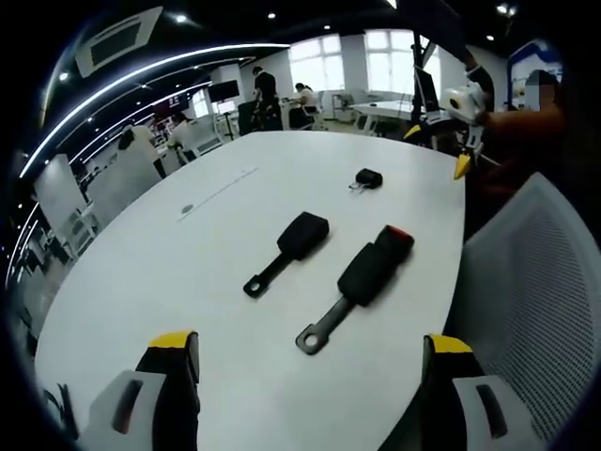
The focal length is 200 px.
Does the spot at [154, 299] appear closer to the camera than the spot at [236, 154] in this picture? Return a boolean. true
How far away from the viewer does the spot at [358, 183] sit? 40.8 cm
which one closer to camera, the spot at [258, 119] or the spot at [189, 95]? the spot at [258, 119]
